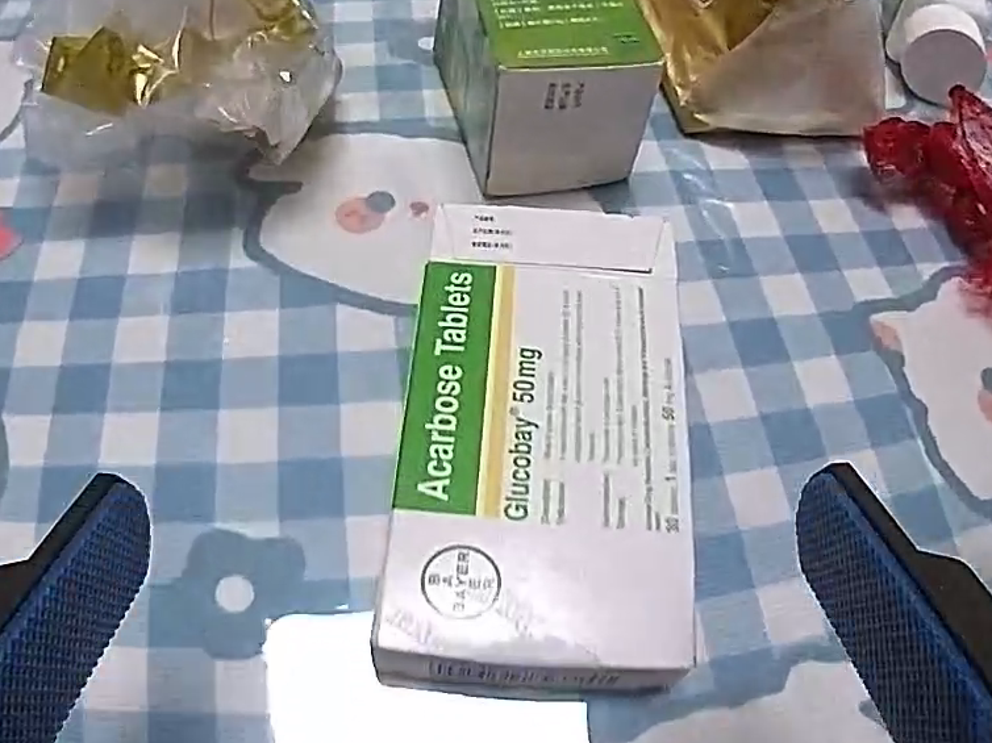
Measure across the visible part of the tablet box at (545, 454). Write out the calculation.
True size ≈ 6.0 cm
Edges: (401, 441), (690, 467)
Size in pixels = sqrt((690 - 401)^2 + (467 - 441)^2) = 290 px
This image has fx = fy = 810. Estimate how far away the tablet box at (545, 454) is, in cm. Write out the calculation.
Depth = focal length * true size / size in pixels = 810 * 6.0 / 290 = 16.8 cm
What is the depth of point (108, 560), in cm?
9.6
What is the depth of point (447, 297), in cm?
18.5
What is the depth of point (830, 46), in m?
0.233
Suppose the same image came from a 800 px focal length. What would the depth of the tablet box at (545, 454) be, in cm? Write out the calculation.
Depth = focal length * true size / size in pixels = 800 * 6.0 / 290 = 16.6 cm
